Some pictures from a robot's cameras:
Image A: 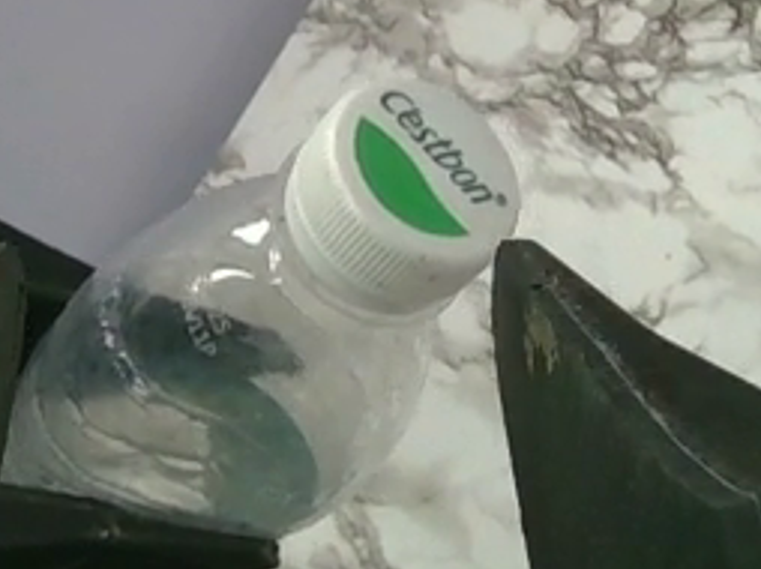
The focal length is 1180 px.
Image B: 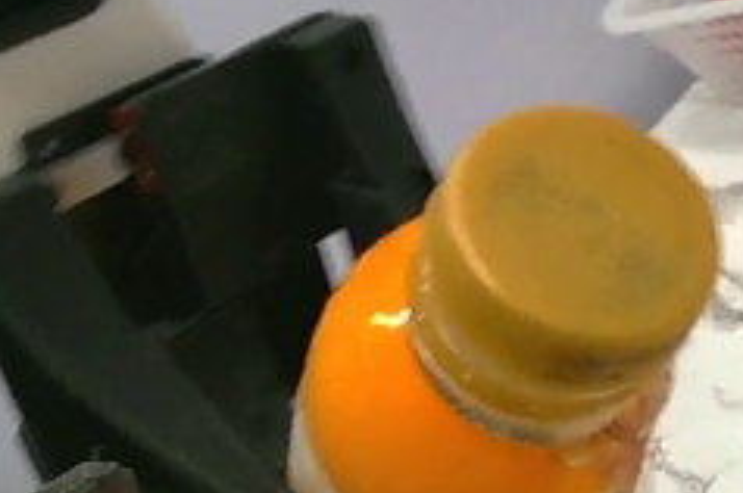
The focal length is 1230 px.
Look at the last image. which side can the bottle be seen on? right
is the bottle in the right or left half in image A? left
